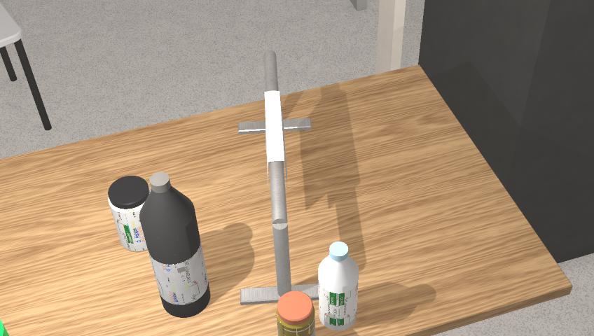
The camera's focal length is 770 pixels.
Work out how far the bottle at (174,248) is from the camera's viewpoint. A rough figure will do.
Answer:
Estimated at 1.2 m.
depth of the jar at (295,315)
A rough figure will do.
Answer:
It's about 1.2 m away.
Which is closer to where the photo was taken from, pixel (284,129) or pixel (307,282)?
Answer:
Pixel (307,282), I think.
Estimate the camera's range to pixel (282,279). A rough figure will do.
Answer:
Roughly 1.3 m from the viewpoint.
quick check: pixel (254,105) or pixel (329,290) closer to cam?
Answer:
Pixel (329,290) is closer to the camera.
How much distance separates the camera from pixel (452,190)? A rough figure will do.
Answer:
The camera is 1.6 m from pixel (452,190).
